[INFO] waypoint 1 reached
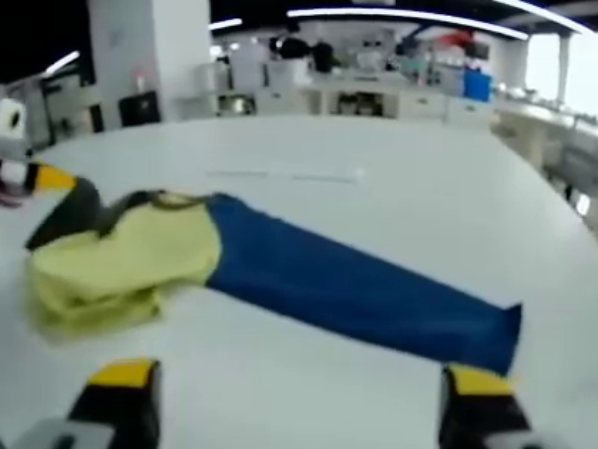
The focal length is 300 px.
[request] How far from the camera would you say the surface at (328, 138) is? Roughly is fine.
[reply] 77 cm
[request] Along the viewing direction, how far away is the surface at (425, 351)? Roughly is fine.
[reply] 21 cm
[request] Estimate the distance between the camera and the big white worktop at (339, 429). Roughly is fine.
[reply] 16 cm
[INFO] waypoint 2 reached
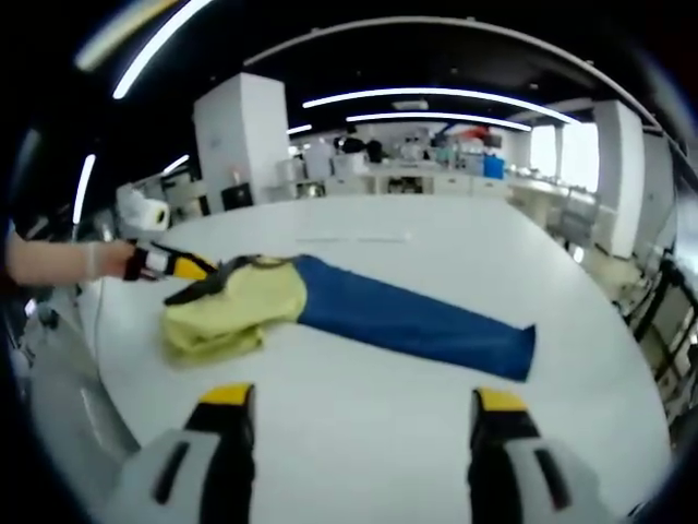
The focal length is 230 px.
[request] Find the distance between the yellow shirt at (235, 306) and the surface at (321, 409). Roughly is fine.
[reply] 25 cm
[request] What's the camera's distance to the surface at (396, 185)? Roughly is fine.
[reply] 466 cm
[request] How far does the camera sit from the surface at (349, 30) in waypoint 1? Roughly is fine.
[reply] 544 cm
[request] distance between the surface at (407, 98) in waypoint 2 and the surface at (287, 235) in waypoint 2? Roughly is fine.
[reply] 638 cm
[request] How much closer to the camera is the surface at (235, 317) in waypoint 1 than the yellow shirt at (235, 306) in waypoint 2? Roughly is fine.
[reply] 8 cm
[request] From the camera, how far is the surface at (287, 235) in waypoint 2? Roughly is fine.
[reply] 66 cm
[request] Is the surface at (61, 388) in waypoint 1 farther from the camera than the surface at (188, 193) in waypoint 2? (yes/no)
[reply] No
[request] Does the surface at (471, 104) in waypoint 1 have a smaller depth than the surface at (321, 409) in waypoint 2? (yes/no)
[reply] No
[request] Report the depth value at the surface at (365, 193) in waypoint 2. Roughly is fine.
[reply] 261 cm
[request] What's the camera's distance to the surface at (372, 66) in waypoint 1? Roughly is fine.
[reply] 528 cm
